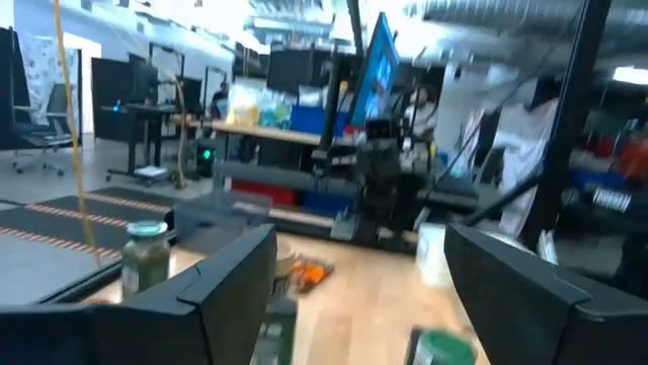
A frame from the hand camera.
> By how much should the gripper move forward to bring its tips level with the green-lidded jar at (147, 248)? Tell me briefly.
About 25.3 centimetres along the axis.
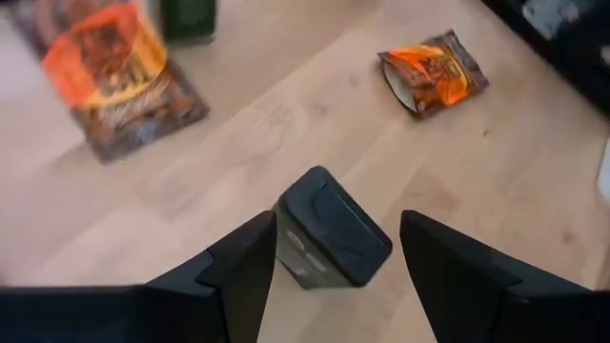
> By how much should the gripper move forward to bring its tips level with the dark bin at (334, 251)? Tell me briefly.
About 2.6 centimetres along the axis.
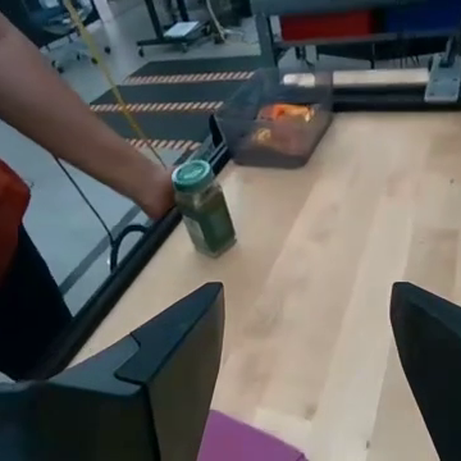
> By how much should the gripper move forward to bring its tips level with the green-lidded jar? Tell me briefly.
About 34.2 centimetres along the axis.
